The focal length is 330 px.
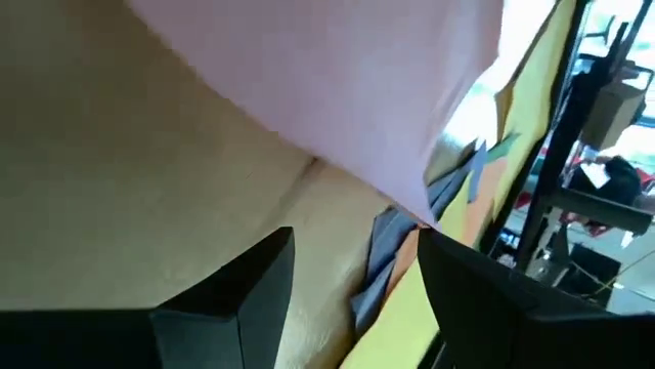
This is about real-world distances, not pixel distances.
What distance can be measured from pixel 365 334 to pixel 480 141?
0.219 m

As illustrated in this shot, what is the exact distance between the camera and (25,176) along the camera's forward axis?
65 millimetres

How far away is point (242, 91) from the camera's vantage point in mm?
98

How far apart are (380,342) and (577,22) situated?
527 millimetres

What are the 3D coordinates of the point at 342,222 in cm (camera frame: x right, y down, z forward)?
(0.8, 2.0, 17.2)

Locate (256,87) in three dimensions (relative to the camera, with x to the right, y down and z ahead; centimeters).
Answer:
(-2.2, -2.9, 10.1)

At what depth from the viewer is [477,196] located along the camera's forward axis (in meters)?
0.404

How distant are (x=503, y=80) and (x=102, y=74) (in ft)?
1.137

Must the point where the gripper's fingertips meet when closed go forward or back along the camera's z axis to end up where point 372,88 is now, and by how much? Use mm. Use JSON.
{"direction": "forward", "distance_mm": 42}

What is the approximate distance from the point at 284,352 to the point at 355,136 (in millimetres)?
116

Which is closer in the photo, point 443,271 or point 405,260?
point 443,271

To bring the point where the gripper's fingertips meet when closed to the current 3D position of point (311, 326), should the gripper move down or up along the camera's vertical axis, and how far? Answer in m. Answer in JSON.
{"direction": "down", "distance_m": 0.062}

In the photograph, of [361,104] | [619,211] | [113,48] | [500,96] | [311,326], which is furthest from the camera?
[619,211]

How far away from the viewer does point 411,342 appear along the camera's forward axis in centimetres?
39.4

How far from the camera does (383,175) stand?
0.191 meters

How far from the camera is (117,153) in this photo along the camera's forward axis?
7.6cm

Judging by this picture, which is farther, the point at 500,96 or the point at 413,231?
the point at 500,96

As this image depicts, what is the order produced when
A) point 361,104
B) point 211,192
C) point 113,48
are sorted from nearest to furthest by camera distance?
point 113,48, point 211,192, point 361,104

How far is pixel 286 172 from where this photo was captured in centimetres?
12.4

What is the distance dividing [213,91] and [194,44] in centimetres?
1.3

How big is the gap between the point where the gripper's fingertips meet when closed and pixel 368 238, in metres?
0.098

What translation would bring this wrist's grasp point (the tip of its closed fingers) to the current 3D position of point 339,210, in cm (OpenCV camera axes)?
(-0.4, -0.5, 5.6)

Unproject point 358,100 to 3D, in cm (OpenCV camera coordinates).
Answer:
(1.4, -3.6, 14.7)

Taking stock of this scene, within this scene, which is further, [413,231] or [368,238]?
[413,231]

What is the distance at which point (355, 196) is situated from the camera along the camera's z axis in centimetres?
17.3

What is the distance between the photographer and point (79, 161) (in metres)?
0.071
